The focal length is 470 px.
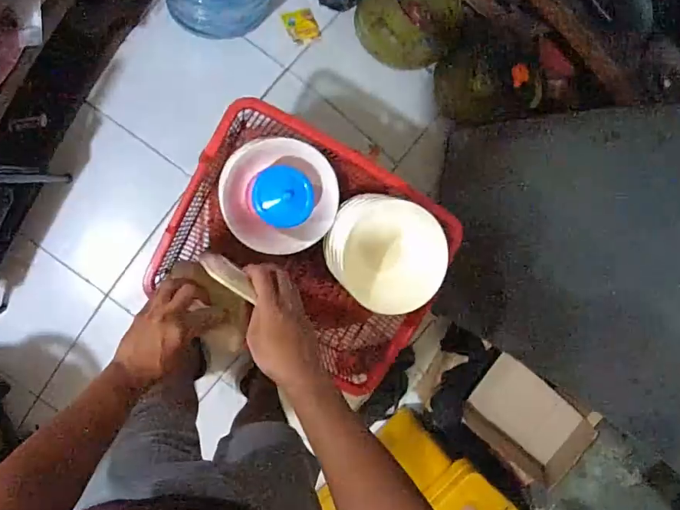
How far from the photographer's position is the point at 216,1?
0.971 metres

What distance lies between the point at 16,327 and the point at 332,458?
1.188 m

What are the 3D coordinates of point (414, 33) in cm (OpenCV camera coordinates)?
(22.5, -57.7, 113.3)

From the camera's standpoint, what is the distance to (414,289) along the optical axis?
0.624 meters

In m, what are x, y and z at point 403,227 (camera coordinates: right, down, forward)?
(0.084, -0.038, 0.621)

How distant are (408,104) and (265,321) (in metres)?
1.003

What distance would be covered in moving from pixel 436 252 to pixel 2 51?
2.476ft

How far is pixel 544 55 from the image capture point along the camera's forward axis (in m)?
1.112

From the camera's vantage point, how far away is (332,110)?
51.39 inches

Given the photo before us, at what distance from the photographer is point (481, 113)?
1.252 metres

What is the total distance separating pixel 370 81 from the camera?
1.296 metres

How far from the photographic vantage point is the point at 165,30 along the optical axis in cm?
112.7

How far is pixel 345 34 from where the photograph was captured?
1251 mm

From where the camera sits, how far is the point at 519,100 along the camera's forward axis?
3.912 ft

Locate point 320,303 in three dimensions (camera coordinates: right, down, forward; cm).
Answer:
(-3.4, 8.1, 79.9)
